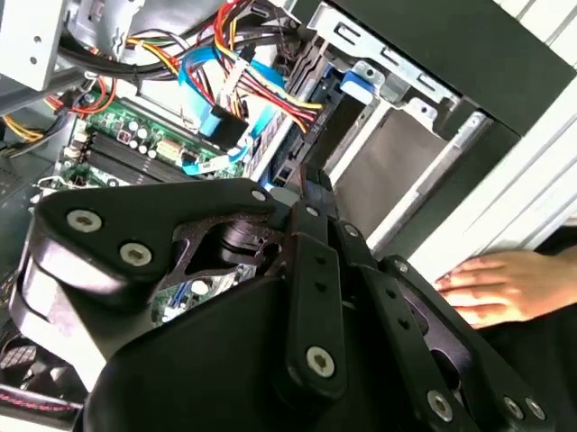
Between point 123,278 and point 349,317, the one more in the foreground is point 123,278.
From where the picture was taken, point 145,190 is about 9 centimetres away.
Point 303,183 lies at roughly 15 centimetres from the camera.
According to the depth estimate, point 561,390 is 48 centimetres from the camera.
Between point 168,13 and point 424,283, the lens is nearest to point 424,283.
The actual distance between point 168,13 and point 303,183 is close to 22 centimetres.
